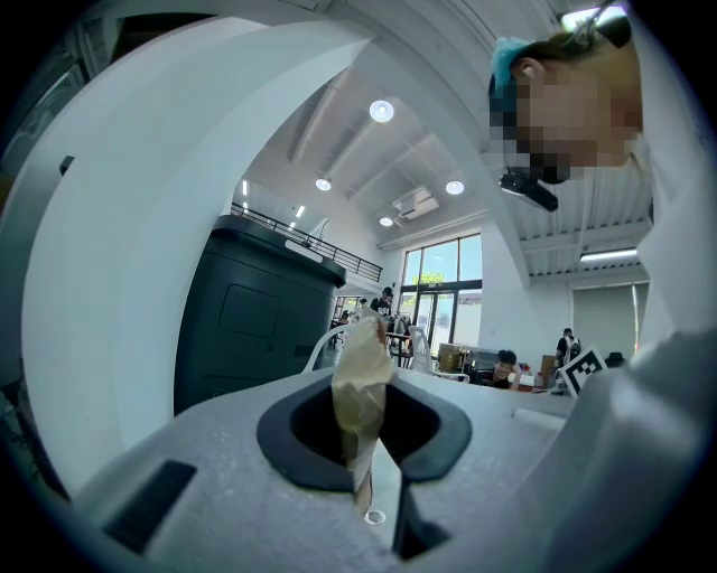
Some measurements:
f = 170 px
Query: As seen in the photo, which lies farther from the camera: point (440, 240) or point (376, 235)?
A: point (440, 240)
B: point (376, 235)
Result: B
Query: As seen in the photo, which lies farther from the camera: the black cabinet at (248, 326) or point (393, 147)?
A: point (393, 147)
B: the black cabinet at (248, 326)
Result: A
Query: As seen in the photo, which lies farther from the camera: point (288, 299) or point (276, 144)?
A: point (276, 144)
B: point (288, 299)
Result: A
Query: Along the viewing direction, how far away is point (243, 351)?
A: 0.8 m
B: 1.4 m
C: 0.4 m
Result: C
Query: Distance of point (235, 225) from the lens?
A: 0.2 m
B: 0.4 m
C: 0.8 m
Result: B
